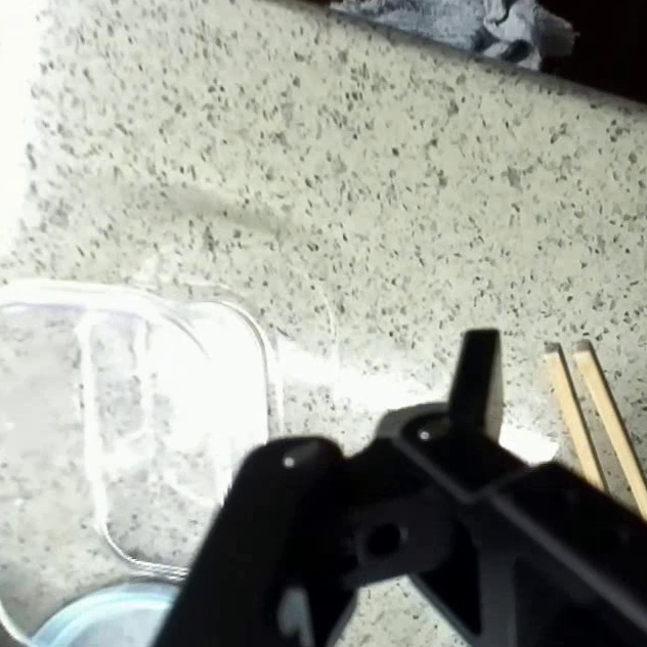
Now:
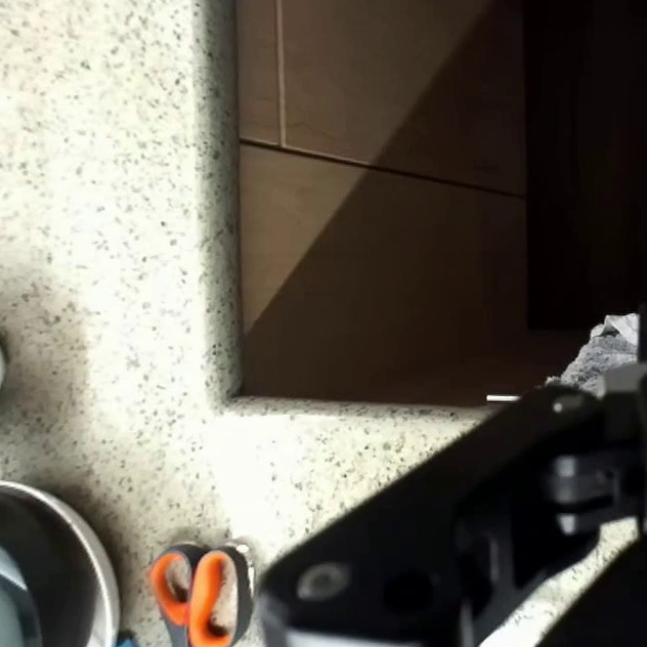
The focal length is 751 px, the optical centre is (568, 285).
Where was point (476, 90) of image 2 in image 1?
out of view
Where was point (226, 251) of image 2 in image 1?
out of view
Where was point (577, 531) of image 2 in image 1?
on the gripper
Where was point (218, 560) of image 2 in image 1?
out of view
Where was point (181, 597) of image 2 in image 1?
out of view
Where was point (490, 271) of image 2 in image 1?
out of view
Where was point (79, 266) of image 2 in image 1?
out of view
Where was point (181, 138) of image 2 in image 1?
out of view
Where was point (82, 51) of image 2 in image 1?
out of view
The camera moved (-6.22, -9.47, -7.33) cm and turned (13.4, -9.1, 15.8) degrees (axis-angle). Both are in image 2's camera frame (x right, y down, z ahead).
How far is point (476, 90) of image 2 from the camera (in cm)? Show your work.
Match in image 1: out of view, so can't triangulate
Depth ≈ 101.5 cm
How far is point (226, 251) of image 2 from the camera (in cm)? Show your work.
Match in image 1: out of view, so can't triangulate
Depth ≈ 51.4 cm
